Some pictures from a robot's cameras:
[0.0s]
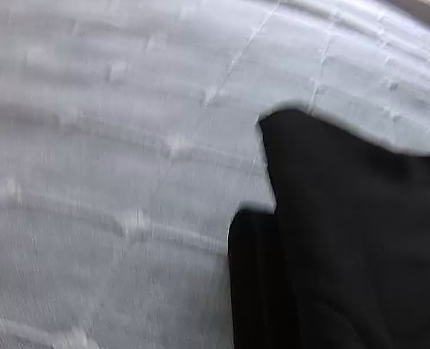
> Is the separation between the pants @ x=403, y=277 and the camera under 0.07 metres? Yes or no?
no
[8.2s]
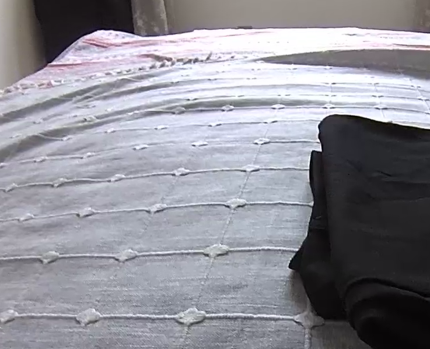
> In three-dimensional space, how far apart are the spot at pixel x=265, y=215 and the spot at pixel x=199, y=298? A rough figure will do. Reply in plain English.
About 0.11 metres apart.
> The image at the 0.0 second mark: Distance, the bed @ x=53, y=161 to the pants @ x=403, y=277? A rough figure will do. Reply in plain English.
Approximately 0.18 metres.
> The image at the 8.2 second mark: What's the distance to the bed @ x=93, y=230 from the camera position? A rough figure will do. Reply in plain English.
It's 0.37 metres away.
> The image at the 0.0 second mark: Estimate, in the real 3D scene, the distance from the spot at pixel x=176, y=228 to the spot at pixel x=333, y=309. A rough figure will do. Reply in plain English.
I get 0.09 metres.
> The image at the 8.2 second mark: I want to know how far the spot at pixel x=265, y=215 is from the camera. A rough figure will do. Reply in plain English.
Looks like 0.35 metres.
